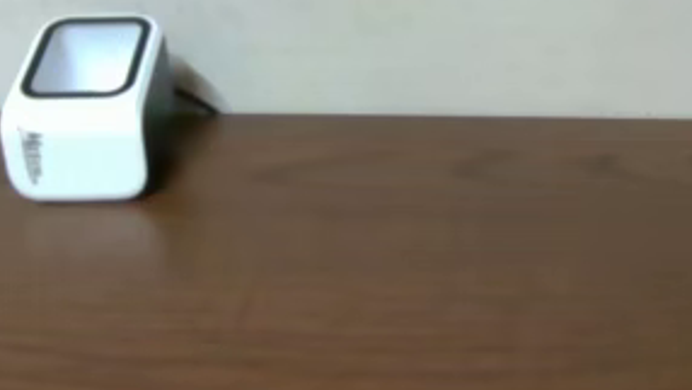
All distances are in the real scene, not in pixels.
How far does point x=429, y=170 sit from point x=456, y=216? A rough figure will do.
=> 64 millimeters
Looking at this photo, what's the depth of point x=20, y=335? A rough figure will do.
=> 401 millimeters
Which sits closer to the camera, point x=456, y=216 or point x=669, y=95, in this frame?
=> point x=456, y=216
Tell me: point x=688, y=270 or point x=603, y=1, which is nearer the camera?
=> point x=688, y=270
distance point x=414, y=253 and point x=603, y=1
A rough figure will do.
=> 248 millimeters
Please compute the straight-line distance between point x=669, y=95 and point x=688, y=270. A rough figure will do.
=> 204 millimeters
